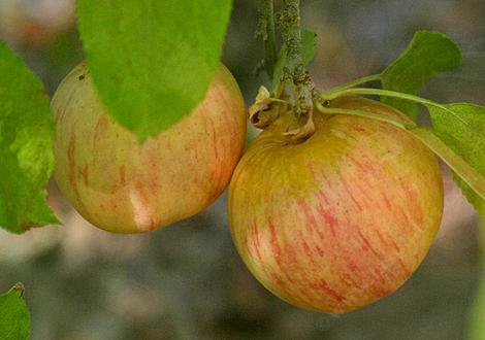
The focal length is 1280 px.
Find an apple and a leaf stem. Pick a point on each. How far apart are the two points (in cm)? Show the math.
Apple: pixel (335, 208), depth: about 41.2 cm
Leaf stem: pixel (355, 82), depth: about 43.6 cm
Gap in the image plane: about 4.3 cm
Depth gap = 43.6 - 41.2 = 2.4 cm
Total distance = sqrt(gap in the image plane^2 + depth gap^2) = sqrt(4.3^2 + 2.4^2) = 4.9 cm
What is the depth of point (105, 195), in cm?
42.5
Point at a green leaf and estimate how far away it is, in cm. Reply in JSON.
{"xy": [419, 67], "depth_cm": 47.1}
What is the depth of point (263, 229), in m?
0.417
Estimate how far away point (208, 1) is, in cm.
33.6
